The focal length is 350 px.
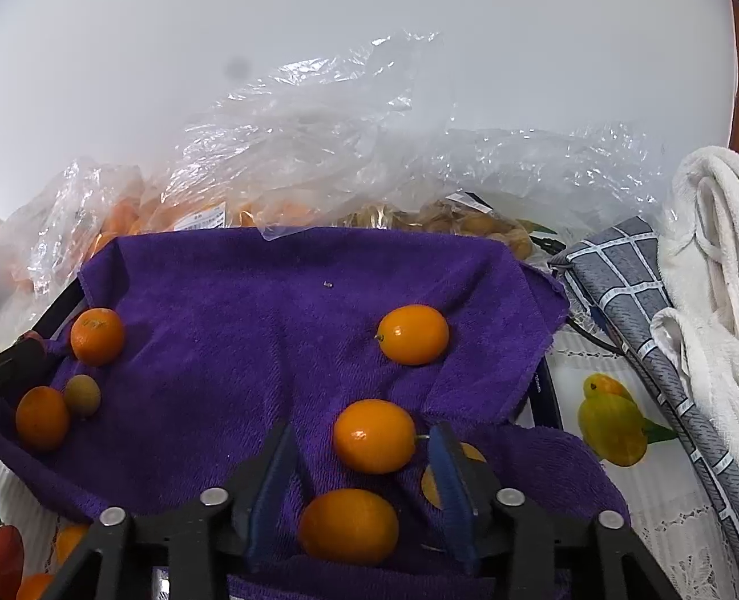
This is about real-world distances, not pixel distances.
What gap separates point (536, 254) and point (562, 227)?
0.043 m

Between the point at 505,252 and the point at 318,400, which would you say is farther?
the point at 505,252

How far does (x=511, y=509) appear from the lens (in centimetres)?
6.4

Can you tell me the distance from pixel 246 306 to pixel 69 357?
0.475ft

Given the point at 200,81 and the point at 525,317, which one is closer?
the point at 525,317

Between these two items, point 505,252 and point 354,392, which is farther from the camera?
point 505,252

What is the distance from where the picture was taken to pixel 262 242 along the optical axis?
0.240 m

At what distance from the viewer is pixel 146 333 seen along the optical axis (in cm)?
20.4

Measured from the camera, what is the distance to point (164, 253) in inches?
9.82

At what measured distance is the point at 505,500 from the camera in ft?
0.221

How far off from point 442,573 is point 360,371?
0.341 ft

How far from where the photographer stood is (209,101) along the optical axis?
0.940ft

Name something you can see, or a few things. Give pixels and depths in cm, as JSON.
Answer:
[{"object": "kumquat", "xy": [375, 436], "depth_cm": 12.3}, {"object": "towel", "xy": [253, 323], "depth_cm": 21.0}]

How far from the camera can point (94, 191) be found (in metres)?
0.258

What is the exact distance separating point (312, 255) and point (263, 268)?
0.038m

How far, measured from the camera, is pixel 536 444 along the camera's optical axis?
0.120 m

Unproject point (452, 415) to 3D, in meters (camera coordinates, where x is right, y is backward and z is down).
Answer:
(0.039, -0.152, 0.052)

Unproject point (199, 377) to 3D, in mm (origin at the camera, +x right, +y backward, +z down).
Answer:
(-95, -177, 41)
